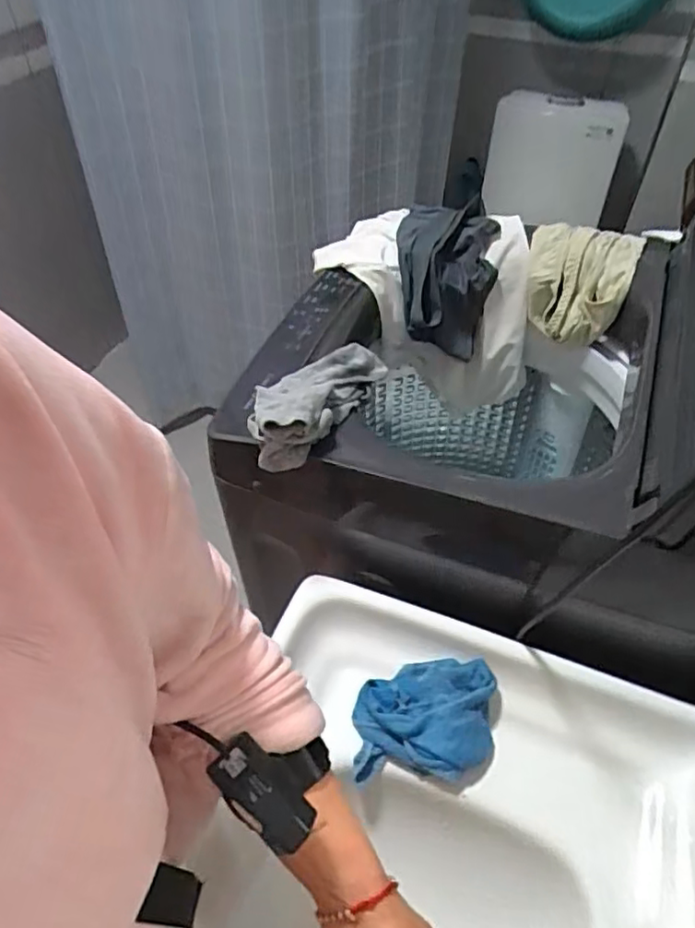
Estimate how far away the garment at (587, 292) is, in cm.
89.2
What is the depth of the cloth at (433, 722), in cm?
58.6
